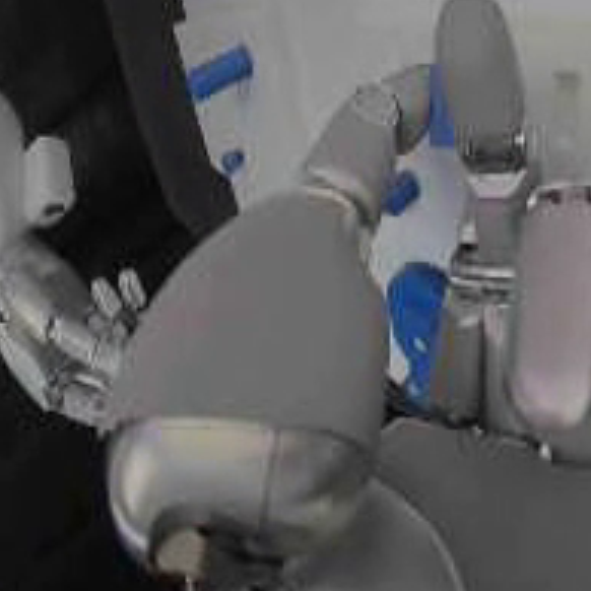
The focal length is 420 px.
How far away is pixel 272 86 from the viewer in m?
0.235

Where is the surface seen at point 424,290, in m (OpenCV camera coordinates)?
(0.066, -0.001, 0.209)

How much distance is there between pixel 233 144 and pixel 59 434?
34.95 inches

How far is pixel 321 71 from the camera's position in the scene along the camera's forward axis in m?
0.208

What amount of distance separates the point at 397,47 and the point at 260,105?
0.396 ft

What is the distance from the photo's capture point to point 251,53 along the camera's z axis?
0.236 meters

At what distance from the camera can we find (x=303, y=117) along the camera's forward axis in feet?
0.789

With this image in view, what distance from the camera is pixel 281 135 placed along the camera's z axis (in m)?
0.254

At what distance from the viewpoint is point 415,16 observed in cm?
14.1

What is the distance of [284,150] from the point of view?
0.260 m

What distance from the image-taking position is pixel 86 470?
86.6 centimetres

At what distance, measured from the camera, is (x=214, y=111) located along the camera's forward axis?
1.051ft

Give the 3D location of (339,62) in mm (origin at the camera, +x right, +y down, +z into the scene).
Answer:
(19, -92, 192)

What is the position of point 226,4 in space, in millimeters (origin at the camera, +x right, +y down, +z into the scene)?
(-53, -152, 254)
